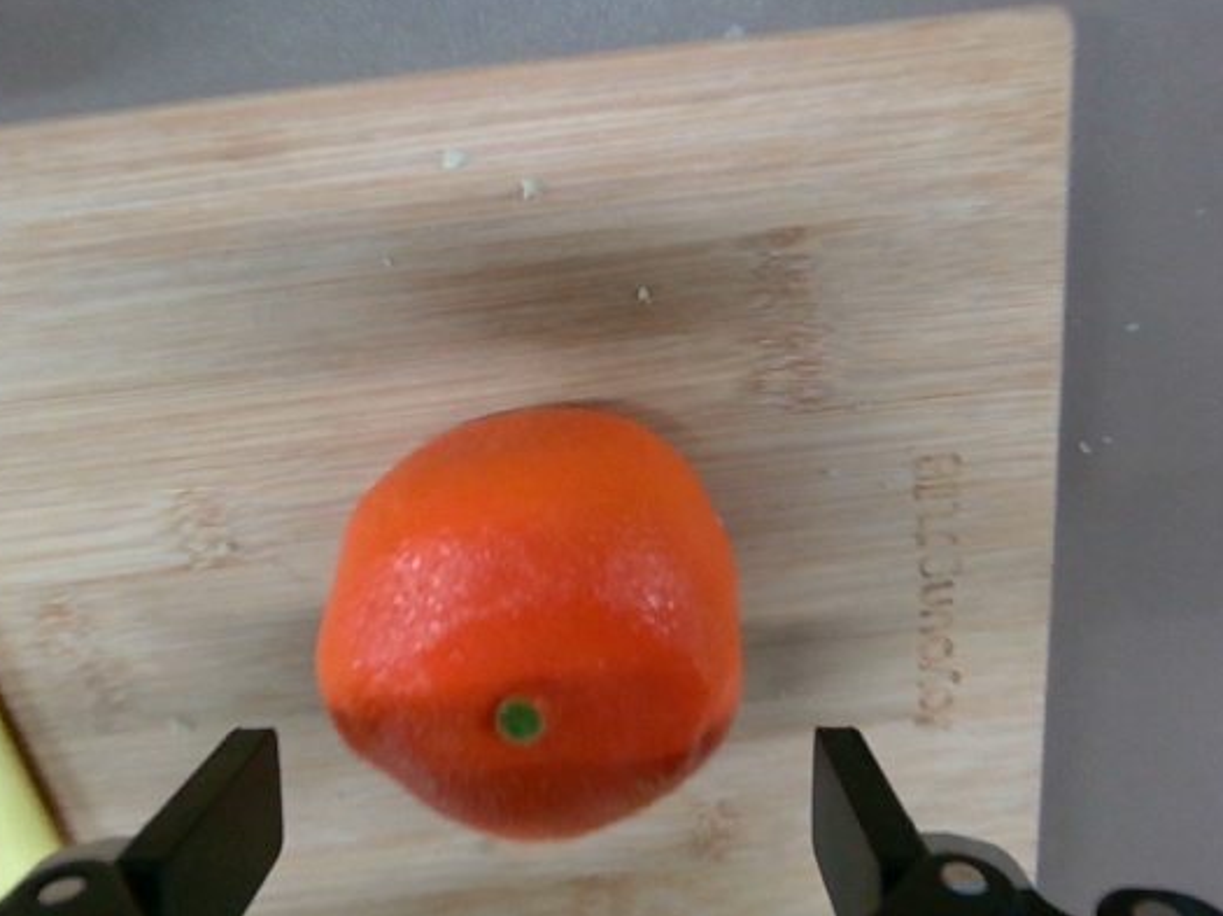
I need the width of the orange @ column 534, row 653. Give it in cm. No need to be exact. 7cm
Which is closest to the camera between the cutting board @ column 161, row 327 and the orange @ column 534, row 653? The orange
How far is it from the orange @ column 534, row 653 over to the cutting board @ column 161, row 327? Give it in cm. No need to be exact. 10cm
